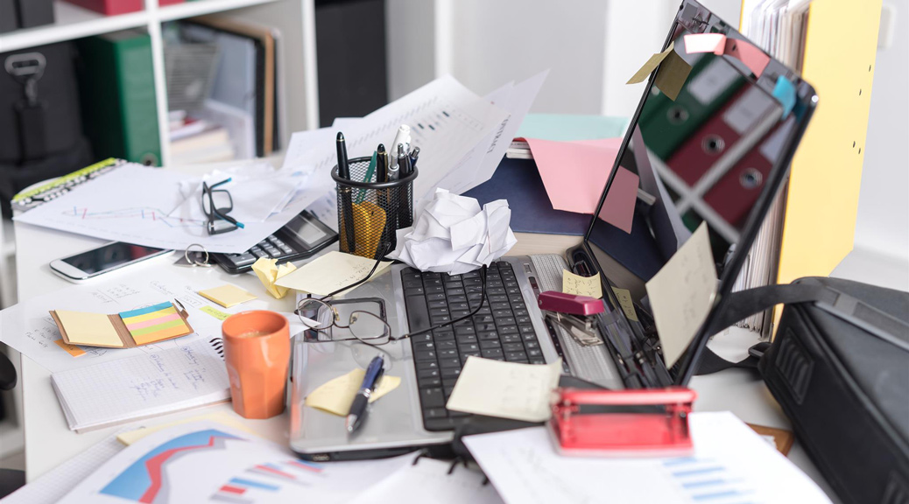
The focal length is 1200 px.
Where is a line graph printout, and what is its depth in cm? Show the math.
Location: (151, 208)
Opposite edges: (17, 216), (323, 194)
Size in the image = √((323 − 17)² + (216 − 194)²) = 307 px
Physical size ≈ 30.1 cm
Distance from the camera = focal length × physical size ÷ size in the image = 1200 × 30.1 ÷ 307 = 117.7 cm
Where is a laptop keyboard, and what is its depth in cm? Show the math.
Location: (464, 336)
Opposite edges: (423, 423), (504, 262)
Size in the image = √((504 − 423)² + (423 − 262)²) = 180 px
Physical size ≈ 14.3 cm
Distance from the camera = focal length × physical size ÷ size in the image = 1200 × 14.3 ÷ 180 = 95.3 cm
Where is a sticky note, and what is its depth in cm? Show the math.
Location: (683, 293)
Opposite edges: (666, 366), (702, 222)
Size in the image = √((702 − 666)² + (366 − 222)²) = 148 px
Physical size ≈ 10.6 cm
Distance from the camera = focal length × physical size ÷ size in the image = 1200 × 10.6 ÷ 148 = 85.9 cm
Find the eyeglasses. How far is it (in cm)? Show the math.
Location: (369, 320)
Opposite edges: (303, 322), (486, 304)
Size in the image = √((486 − 303)² + (322 − 304)²) = 184 px
Physical size ≈ 14.9 cm
Distance from the camera = focal length × physical size ÷ size in the image = 1200 × 14.9 ÷ 184 = 97.2 cm
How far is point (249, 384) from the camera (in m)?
0.870
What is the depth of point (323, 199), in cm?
121.1
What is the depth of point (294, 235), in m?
1.142
